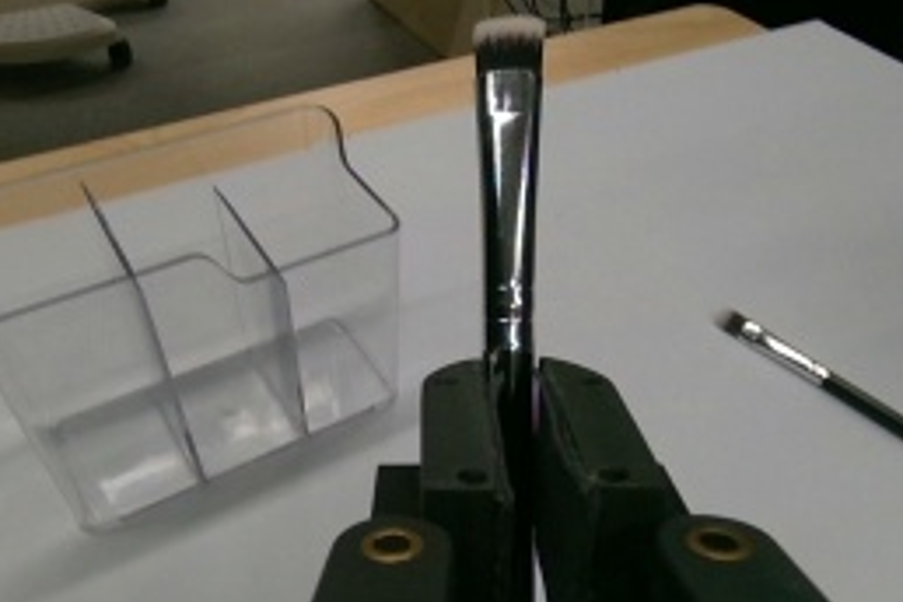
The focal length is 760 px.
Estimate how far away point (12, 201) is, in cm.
22.7
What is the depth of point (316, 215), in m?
0.28
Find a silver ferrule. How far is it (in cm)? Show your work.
Pixel: (509, 85)
Edges: (499, 348), (510, 72)
Size in the image = sqrt((510 - 499)^2 + (348 - 72)^2) = 276 px
Physical size: about 3.5 cm
Depth = focal length * physical size / size in the image = 760 * 3.5 / 276 = 9.6 cm
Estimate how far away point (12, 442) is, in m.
0.29
